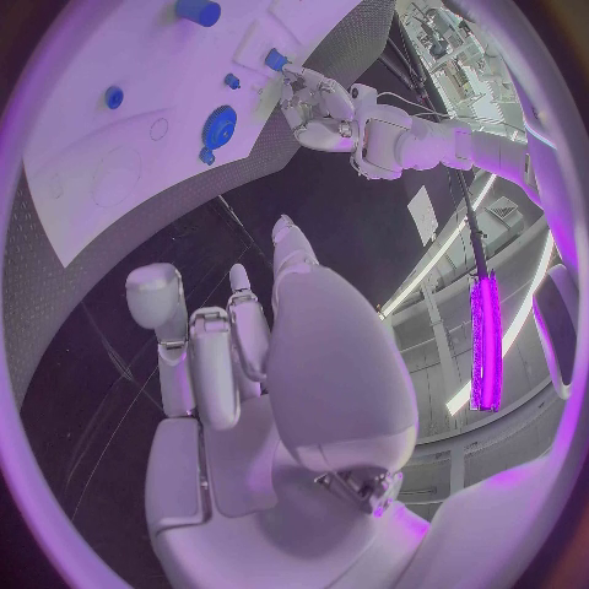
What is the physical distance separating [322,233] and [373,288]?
487 millimetres

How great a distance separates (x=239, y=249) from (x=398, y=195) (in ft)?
3.40

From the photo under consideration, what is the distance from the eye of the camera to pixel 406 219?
2.968 feet

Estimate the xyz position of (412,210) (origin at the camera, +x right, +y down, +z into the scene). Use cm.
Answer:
(83.3, -44.9, 87.9)

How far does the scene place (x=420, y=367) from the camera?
208.6 cm

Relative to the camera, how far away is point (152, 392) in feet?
1.73

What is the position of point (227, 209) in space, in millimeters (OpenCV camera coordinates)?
(-370, -408, 912)

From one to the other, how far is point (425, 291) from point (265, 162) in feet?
9.43

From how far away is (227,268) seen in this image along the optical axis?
84.6 cm

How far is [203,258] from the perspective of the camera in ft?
2.54

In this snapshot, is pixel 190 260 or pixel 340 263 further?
pixel 340 263

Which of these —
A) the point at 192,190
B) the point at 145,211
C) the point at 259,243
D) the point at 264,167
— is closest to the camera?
the point at 145,211

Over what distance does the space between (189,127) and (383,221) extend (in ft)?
3.60

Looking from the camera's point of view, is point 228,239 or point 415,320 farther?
point 415,320

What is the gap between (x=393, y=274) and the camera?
41.04 inches

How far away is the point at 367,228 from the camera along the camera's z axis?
0.96 meters

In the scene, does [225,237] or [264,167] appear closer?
[264,167]

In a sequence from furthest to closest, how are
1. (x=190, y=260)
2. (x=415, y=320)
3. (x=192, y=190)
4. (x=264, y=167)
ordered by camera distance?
(x=415, y=320)
(x=190, y=260)
(x=264, y=167)
(x=192, y=190)

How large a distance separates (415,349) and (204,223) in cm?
314.2

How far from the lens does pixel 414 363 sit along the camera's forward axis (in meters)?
2.22

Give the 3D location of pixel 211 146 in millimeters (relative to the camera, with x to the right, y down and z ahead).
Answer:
(-116, -177, 196)

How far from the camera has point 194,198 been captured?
0.29 metres

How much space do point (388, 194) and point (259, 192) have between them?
815 millimetres
